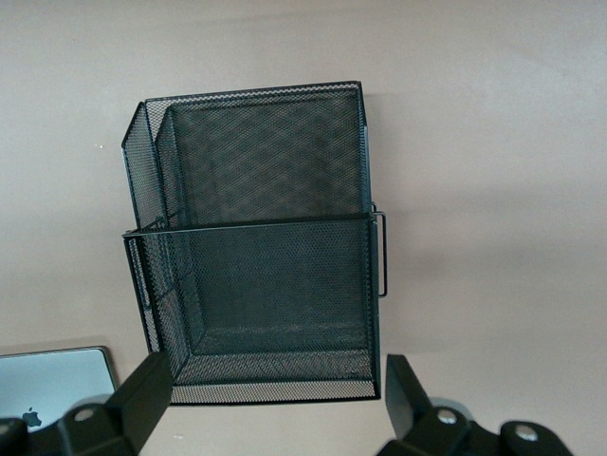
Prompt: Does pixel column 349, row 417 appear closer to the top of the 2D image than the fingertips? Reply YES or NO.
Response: NO

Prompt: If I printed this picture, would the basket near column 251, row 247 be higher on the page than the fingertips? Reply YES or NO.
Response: YES

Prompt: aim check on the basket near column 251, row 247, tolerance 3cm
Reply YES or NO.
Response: NO

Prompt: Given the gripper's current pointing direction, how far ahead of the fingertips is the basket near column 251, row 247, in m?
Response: About 0.35m

